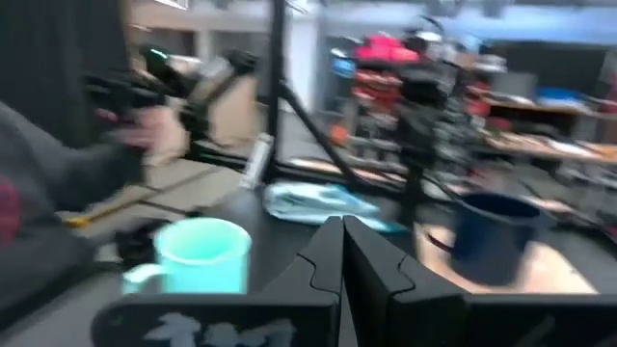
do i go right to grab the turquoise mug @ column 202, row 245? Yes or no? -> No
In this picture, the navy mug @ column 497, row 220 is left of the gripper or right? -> right
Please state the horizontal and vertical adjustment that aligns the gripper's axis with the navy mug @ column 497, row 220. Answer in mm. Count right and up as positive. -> 187, -103
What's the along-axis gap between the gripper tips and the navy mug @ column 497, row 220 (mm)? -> 195
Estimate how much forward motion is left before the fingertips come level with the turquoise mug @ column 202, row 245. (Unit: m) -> 0.203
